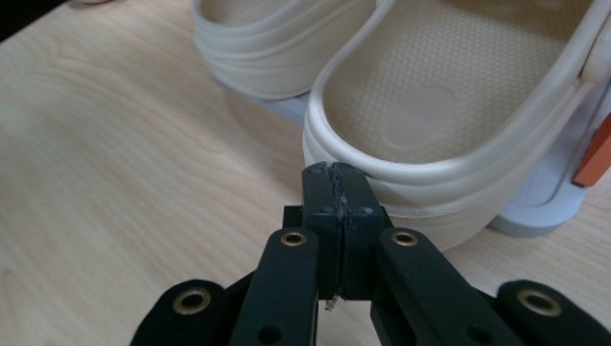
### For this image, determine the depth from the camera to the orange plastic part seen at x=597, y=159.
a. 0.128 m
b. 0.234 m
a

